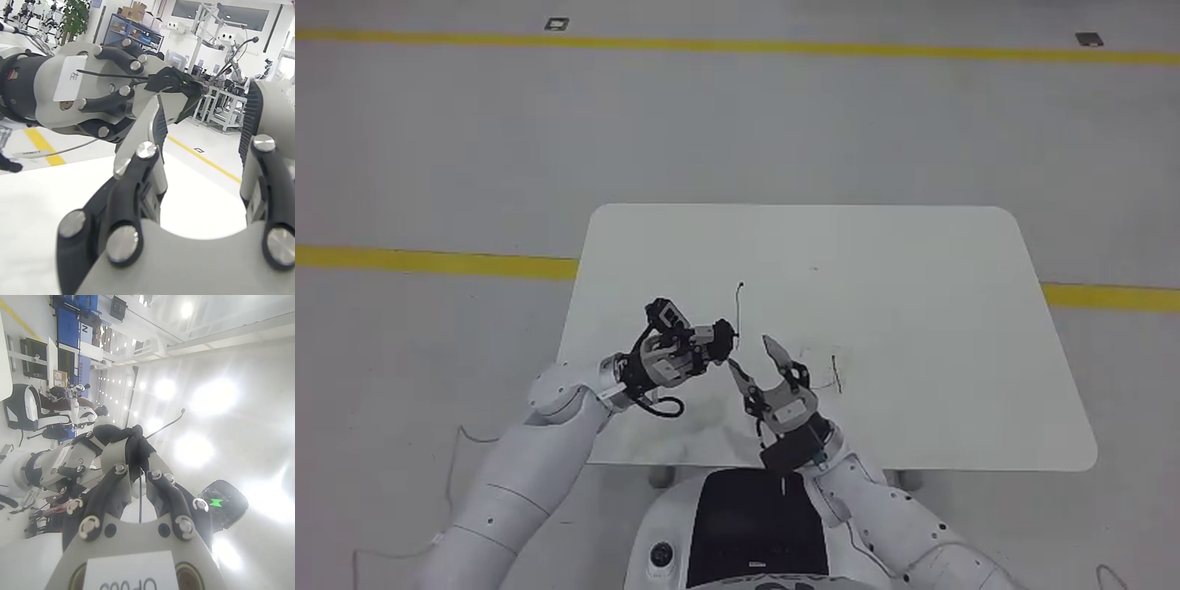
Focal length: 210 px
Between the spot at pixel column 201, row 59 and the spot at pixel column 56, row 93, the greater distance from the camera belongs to the spot at pixel column 201, row 59.
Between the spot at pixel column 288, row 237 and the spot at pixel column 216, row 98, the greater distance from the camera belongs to the spot at pixel column 216, row 98.
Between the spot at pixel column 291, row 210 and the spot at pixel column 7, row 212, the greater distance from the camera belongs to the spot at pixel column 7, row 212.
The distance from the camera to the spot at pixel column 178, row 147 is 2783 mm.
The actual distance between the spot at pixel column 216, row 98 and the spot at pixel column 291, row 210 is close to 4241 mm.
